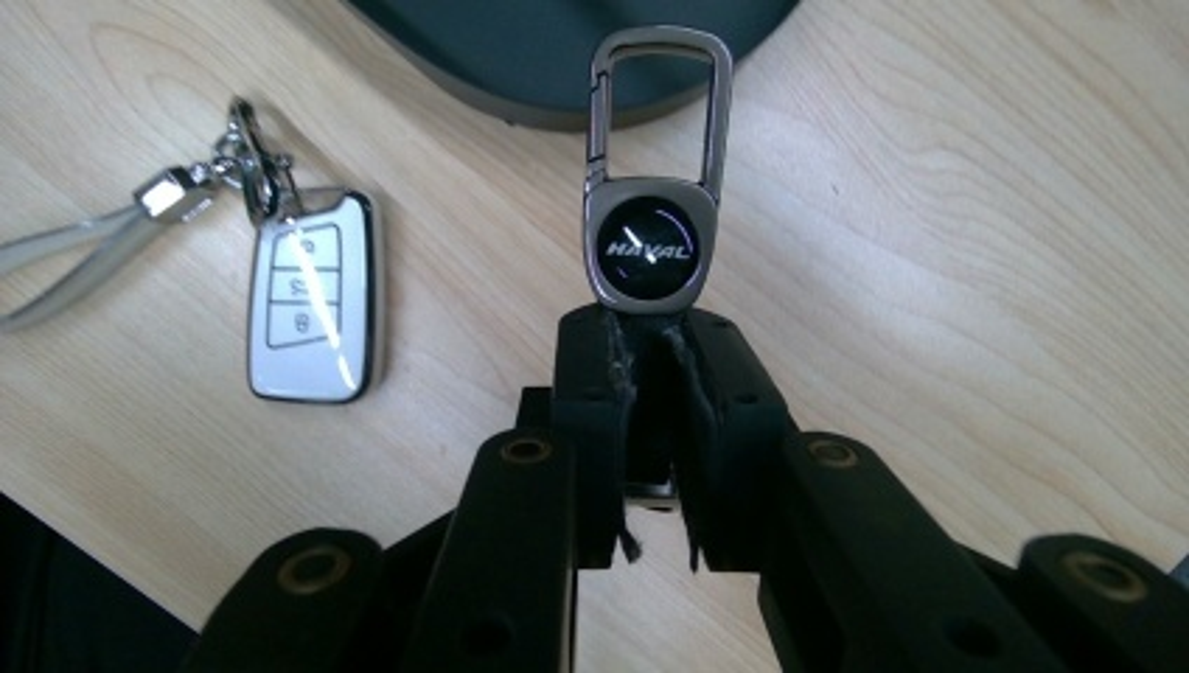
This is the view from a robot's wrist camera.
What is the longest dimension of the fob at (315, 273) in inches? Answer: about 2.5in
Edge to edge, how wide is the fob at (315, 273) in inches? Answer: about 1.5in
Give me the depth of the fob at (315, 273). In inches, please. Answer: about 7.2in
